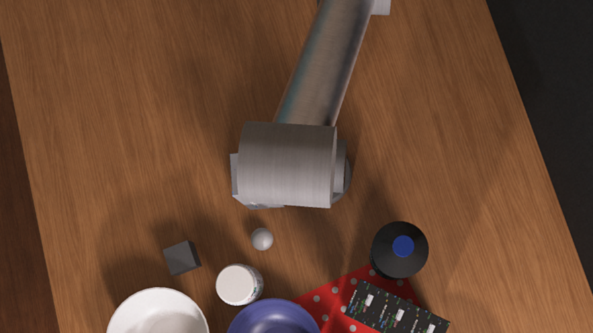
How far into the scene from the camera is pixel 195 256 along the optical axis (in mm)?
1286

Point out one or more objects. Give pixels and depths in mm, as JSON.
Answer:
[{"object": "bottle", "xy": [398, 250], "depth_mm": 975}, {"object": "jar", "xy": [239, 284], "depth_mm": 1183}, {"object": "ball", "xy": [261, 238], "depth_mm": 1266}, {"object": "box", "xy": [391, 312], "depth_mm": 1046}]

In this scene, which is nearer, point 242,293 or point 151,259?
point 242,293

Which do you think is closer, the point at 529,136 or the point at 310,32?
the point at 310,32

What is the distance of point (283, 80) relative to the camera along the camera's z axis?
1363mm

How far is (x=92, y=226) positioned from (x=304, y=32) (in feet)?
1.890

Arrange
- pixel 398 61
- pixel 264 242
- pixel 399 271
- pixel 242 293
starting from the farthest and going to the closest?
pixel 398 61 → pixel 264 242 → pixel 242 293 → pixel 399 271

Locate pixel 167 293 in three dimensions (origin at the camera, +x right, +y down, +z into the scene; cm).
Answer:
(-23.9, 23.7, 126.0)

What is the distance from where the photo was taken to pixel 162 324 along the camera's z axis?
1.292 metres

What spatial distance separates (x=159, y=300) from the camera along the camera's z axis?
1.278 m

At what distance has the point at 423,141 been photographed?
131.5 centimetres

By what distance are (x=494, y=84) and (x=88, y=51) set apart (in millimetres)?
827

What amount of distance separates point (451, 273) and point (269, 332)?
0.358 meters

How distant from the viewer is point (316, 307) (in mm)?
1276

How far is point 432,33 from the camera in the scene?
1.353 metres

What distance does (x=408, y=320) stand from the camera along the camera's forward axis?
1042 mm

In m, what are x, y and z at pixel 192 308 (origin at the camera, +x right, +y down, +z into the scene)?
(-0.192, 0.263, 1.260)

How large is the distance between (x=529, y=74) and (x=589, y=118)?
228 mm
